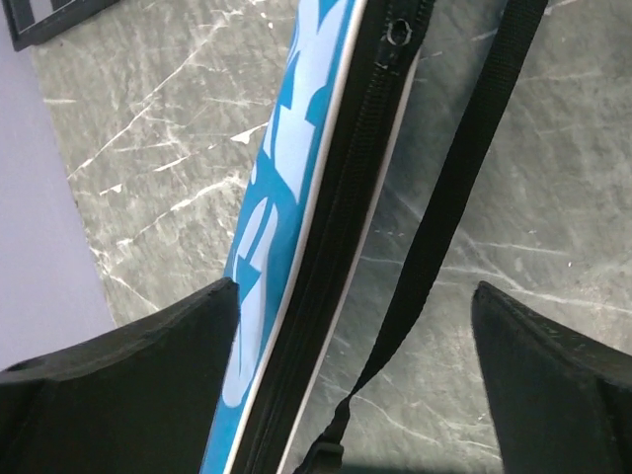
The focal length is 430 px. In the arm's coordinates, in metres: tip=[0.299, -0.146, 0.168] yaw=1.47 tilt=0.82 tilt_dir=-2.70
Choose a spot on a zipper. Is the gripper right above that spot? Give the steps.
Zipper: at (323, 276)
Going straight down, the gripper lands at: (480, 224)
Error right in the image ≈ -0.011 m
Error up in the image ≈ 0.004 m
Image right, in the arm's axes = (cos(yaw), sin(yaw)) = (cos(1.47), sin(1.47)) = (0.101, 0.995)
Image up, in the arm's axes = (-sin(yaw), cos(yaw)) = (-0.995, 0.101)
Move = error right × image right + error up × image up = -0.011 × (0.101, 0.995) + 0.004 × (-0.995, 0.101) = (-0.005, -0.011) m
Goal = tip + move = (0.299, -0.146) + (-0.005, -0.011) = (0.294, -0.157) m
Distance to move = √((-0.005)² + (-0.011)²) = 0.012 m
Lined up (within 0.02 m)? 0.012 < 0.02, so yes
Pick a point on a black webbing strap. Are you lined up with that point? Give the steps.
Black webbing strap: at (436, 234)
Going straight down, the gripper lands at: (480, 224)
Error right in the image ≈ -0.028 m
Error up in the image ≈ -0.009 m
Image right, in the arm's axes = (cos(yaw), sin(yaw)) = (cos(1.47), sin(1.47)) = (0.101, 0.995)
Image up, in the arm's axes = (-sin(yaw), cos(yaw)) = (-0.995, 0.101)
Move = error right × image right + error up × image up = -0.028 × (0.101, 0.995) + (-0.009) × (-0.995, 0.101) = (0.006, -0.029) m
Goal = tip + move = (0.299, -0.146) + (0.006, -0.029) = (0.305, -0.175) m
Distance to move = √(0.006² + (-0.029)²) = 0.030 m
Lined up (within 0.02 m)? 0.030 ≥ 0.02, so no
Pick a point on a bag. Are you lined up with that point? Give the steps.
Bag: at (335, 120)
Going straight down, the gripper lands at: (480, 224)
Error right in the image ≈ -0.006 m
Error up in the image ≈ 0.057 m
Image right, in the arm's axes = (cos(yaw), sin(yaw)) = (cos(1.47), sin(1.47)) = (0.101, 0.995)
Image up, in the arm's axes = (-sin(yaw), cos(yaw)) = (-0.995, 0.101)
Move = error right × image right + error up × image up = -0.006 × (0.101, 0.995) + 0.057 × (-0.995, 0.101) = (-0.057, 0.000) m
Goal = tip + move = (0.299, -0.146) + (-0.057, 0.000) = (0.242, -0.146) m
Distance to move = √((-0.057)² + 0.000²) = 0.057 m
Lined up (within 0.02 m)? 0.057 ≥ 0.02, so no
